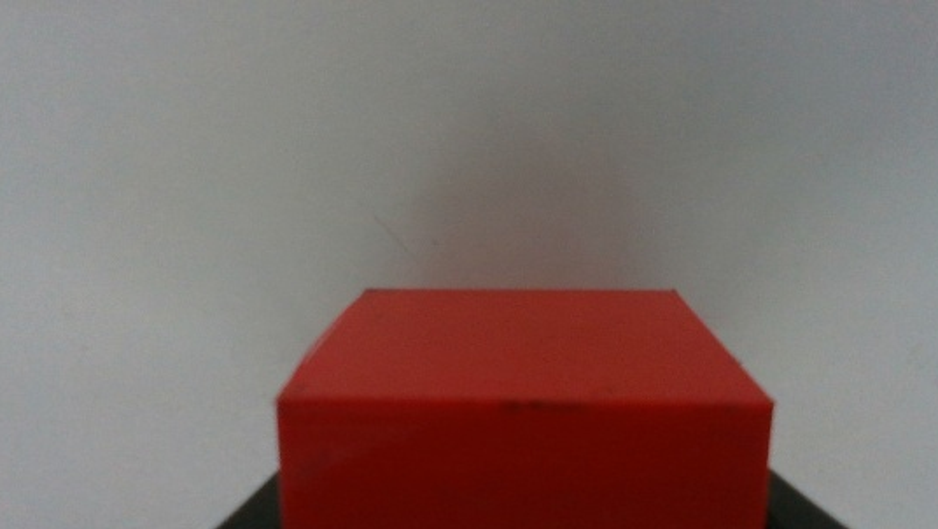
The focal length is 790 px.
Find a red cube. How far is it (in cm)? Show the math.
Pixel: (527, 428)
Edges: (282, 460), (765, 460)
Size in pixels = 765 - 282 = 483 px
True size ≈ 5.3 cm
Depth = focal length · true size / size in pixels = 790 · 5.3 / 483 = 8.7 cm
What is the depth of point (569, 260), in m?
0.137
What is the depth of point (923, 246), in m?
0.138
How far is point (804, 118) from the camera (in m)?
0.132
